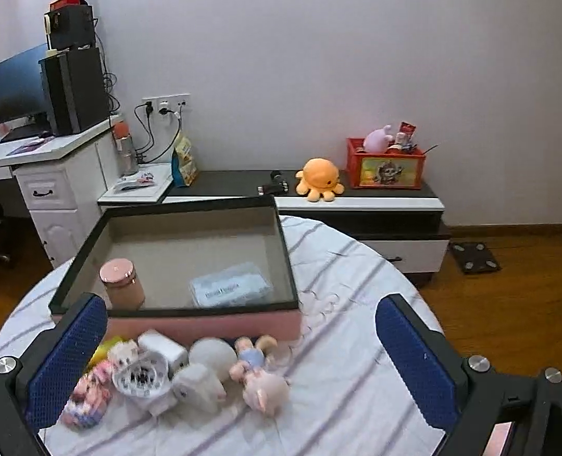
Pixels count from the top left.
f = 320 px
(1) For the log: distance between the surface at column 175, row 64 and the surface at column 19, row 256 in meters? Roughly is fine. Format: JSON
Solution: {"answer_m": 1.5}
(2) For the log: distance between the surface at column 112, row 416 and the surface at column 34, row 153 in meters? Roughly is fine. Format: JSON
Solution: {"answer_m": 1.2}
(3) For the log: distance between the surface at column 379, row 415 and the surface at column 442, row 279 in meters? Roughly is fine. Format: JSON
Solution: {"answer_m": 1.4}
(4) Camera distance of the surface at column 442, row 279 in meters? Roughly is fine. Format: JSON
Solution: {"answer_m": 1.4}
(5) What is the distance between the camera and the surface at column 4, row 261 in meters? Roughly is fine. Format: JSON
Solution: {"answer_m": 1.5}
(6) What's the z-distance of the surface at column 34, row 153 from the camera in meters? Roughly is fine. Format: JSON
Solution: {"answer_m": 1.0}
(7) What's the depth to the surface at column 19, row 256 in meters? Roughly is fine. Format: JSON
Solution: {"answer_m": 1.5}
